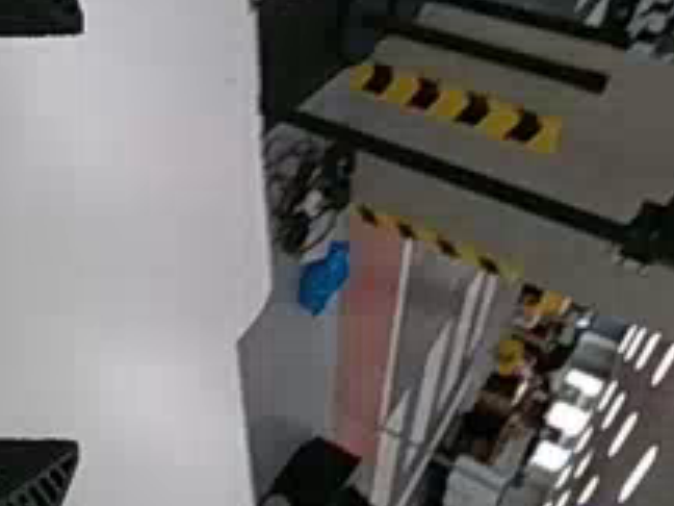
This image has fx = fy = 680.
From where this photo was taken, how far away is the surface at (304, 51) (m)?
2.19 m.
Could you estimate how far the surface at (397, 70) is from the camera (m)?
2.50 m.
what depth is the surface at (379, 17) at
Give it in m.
2.37 m.
